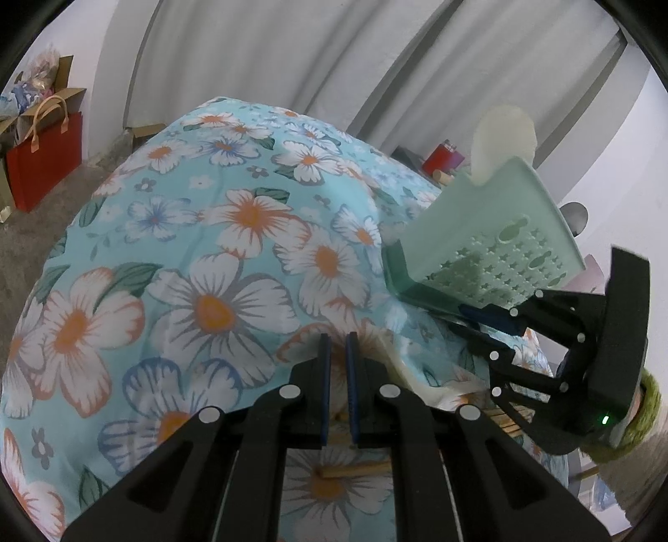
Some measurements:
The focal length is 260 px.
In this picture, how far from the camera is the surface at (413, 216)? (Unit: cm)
28.8 cm
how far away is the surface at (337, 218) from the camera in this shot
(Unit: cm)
19.7 cm
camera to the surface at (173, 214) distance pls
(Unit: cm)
12.8 cm
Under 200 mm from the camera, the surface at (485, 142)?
yes
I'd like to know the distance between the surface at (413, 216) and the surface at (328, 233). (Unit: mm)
159 mm
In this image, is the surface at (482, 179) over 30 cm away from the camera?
no
